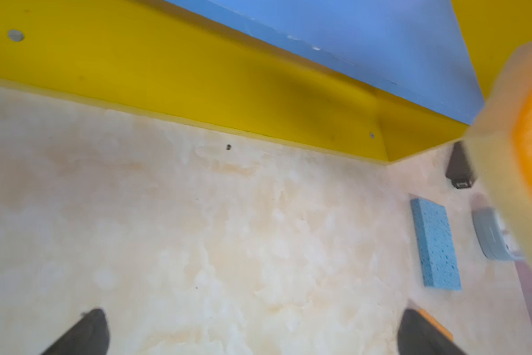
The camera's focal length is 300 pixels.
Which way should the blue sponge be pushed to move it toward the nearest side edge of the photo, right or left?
right
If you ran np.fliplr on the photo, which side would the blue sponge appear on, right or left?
left
